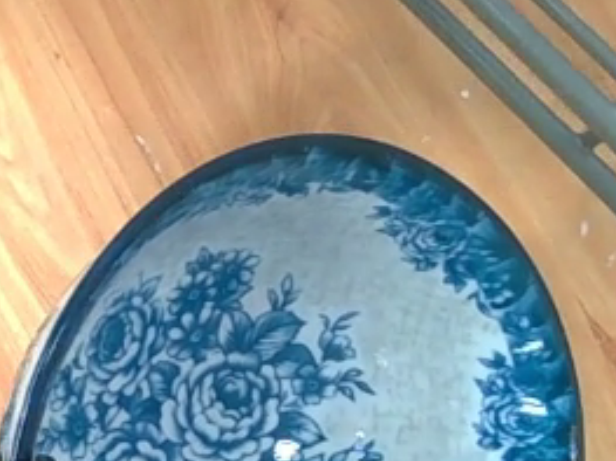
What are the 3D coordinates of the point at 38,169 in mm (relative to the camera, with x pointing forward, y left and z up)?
(306, 83, 20)

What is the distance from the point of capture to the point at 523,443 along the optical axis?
21.0 centimetres

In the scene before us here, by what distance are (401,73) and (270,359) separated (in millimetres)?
133

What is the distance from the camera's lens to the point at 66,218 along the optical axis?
305mm

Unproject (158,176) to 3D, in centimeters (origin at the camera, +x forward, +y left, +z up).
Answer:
(30.5, 4.5, 1.6)

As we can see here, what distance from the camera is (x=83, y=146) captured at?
0.306 metres

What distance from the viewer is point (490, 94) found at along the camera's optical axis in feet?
0.998

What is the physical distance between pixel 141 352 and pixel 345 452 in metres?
0.052

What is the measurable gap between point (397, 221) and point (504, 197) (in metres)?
0.115

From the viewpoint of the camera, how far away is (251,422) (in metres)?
0.195

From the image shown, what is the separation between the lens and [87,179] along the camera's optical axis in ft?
1.003

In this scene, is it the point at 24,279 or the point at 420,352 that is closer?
the point at 420,352

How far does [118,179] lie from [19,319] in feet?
0.174

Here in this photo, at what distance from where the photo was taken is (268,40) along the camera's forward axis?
30.7 cm

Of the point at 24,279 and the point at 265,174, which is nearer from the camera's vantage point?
the point at 265,174

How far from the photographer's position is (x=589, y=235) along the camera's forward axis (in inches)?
11.79

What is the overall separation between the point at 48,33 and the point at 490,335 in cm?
17.4

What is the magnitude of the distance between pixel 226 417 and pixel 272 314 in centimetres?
2.1

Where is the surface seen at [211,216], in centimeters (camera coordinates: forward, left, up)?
(17.9, 1.7, 0.2)

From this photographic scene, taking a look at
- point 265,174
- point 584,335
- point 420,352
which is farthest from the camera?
point 584,335

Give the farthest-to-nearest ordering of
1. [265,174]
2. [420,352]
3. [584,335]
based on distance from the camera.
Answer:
1. [584,335]
2. [420,352]
3. [265,174]

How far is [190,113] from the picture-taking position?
30.6 centimetres
